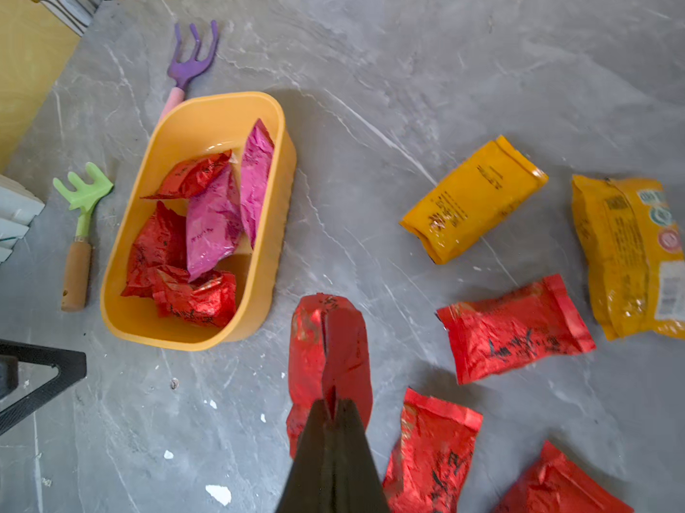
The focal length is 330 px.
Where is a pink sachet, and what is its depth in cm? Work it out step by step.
Position in the image: (257, 149)
Opposite edges: (243, 228), (263, 124)
Size in the image = sqrt((263 - 243)**2 + (228 - 124)**2) = 106 px
True size ~ 10.7 cm
Distance from the camera = focal length * true size / size in the image = 330 * 10.7 / 106 = 33.3 cm
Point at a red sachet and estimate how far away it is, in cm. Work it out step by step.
Position in the image: (527, 325)
Opposite edges: (451, 348), (577, 311)
Size in the image = sqrt((577 - 451)**2 + (348 - 311)**2) = 131 px
True size ~ 9.2 cm
Distance from the camera = focal length * true size / size in the image = 330 * 9.2 / 131 = 23.2 cm
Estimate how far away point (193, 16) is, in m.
0.537
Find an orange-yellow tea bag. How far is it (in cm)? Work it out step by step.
Position in the image: (483, 190)
Opposite edges: (450, 173), (495, 225)
Size in the image = sqrt((495 - 450)**2 + (225 - 173)**2) = 69 px
True size ~ 5.5 cm
Distance from the camera = focal length * true size / size in the image = 330 * 5.5 / 69 = 26.3 cm
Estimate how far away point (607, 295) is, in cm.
22.8
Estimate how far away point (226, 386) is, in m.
0.315
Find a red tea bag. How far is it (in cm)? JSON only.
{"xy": [554, 492], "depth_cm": 20.8}
